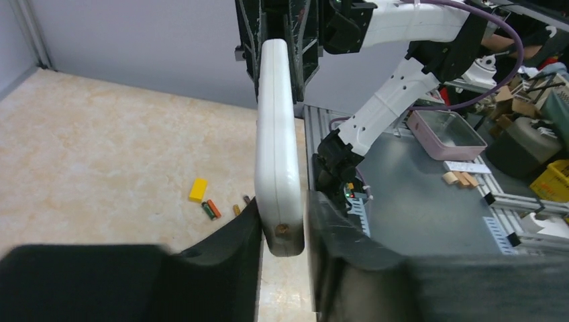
### Identify whichever of the spot at <151, 72> and the spot at <68, 206> lies farther from the camera.
The spot at <151, 72>

### Please report the distance between the lens and the spot at <104, 105>.
701 mm

### For this image, determine the depth of the spot at <410, 116>.
952 mm

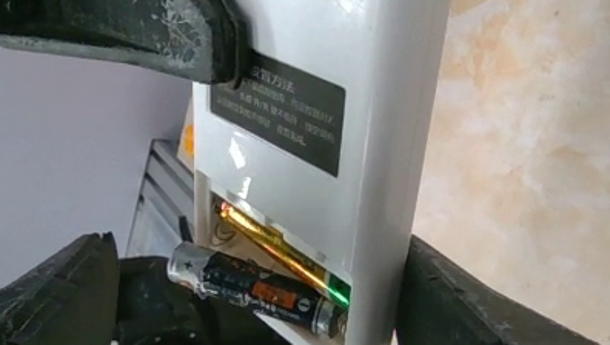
### Identify whichever of the spot at <245, 25> and the spot at <160, 287> lies farther from the camera.
The spot at <160, 287>

### Please report the distance between the lens and the spot at <469, 221>.
395 mm

### For this image, determine the depth of the spot at <418, 274>.
123 mm

